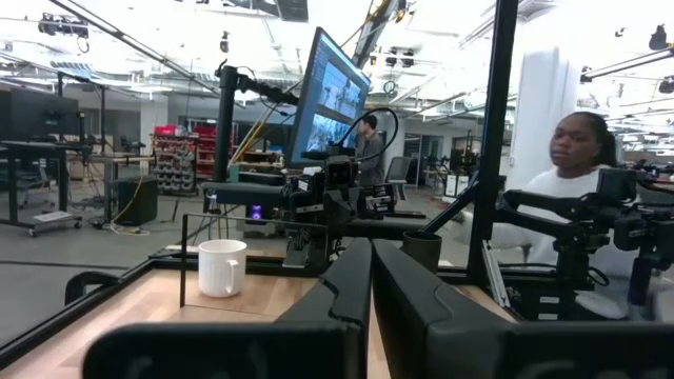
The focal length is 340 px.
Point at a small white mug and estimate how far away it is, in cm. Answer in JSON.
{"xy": [221, 252], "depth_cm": 60.7}
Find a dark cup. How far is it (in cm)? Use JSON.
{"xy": [422, 242], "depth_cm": 66.4}
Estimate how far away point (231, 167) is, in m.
1.280
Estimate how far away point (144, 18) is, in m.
4.641
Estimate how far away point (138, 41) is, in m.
4.955
